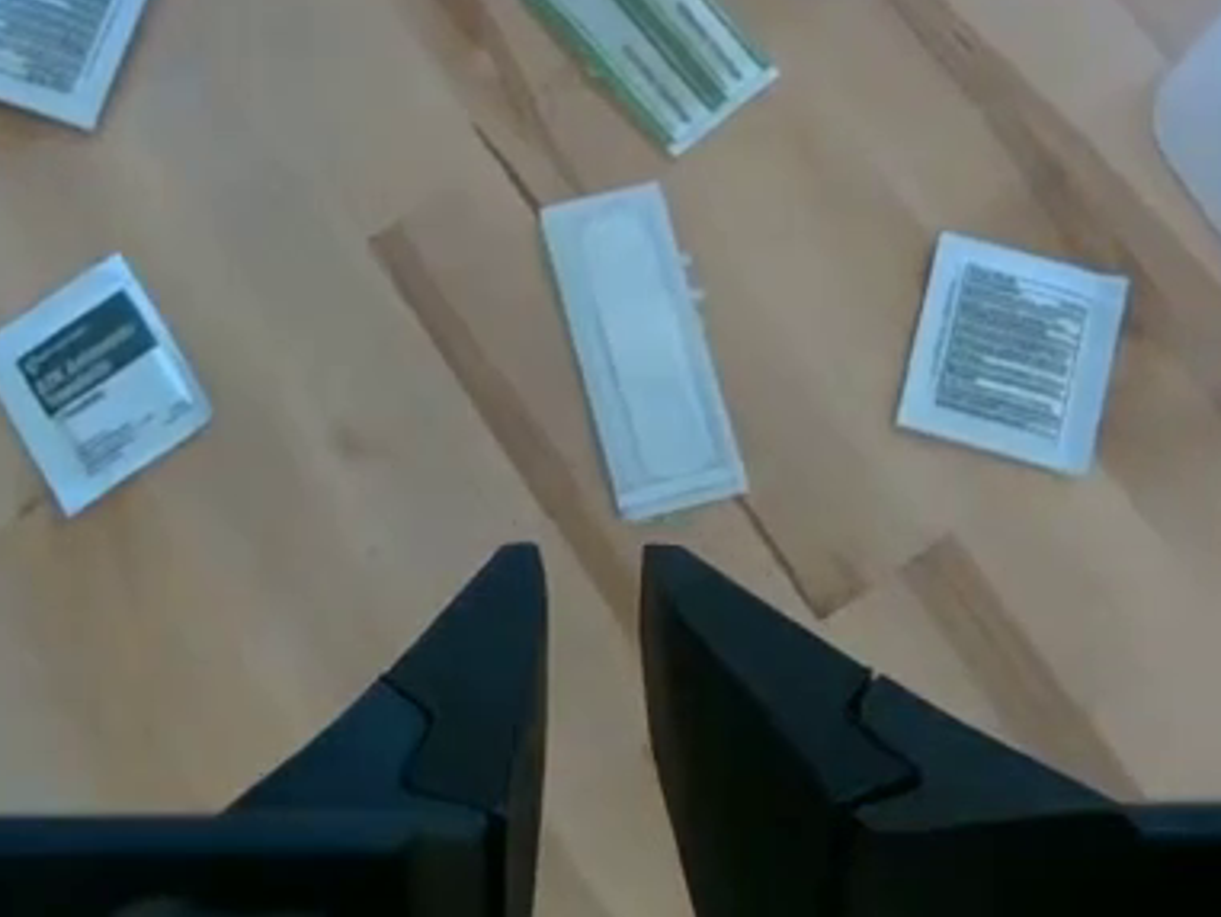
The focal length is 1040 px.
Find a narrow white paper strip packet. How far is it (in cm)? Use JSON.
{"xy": [629, 302], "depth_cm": 28.6}
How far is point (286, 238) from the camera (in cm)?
29.3
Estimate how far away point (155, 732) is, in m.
0.27
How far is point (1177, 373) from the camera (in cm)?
27.9
